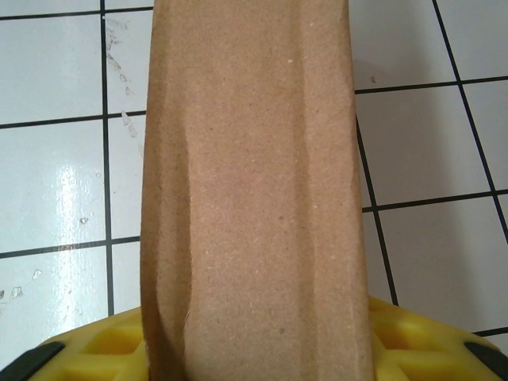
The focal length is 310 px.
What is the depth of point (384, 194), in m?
0.244
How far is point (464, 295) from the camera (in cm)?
22.9
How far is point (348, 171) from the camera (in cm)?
6.2
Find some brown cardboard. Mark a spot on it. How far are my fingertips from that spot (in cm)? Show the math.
Where the fingertips would meet: at (260, 309), depth ~ 9.3 cm
Brown cardboard: at (255, 290), depth ~ 6.2 cm
Ahead = object depth - fingertip depth = 6.2 - 9.3 = -3.1 cm
Right of the fingertips ~ -0.2 cm
Down from the fingertips ~ -1.5 cm
Total distance = sqrt(ahead**2 + right**2 + down**2) = sqrt((-3.1)**2 + (-0.2)**2 + (-1.5)**2) = 3.4 cm
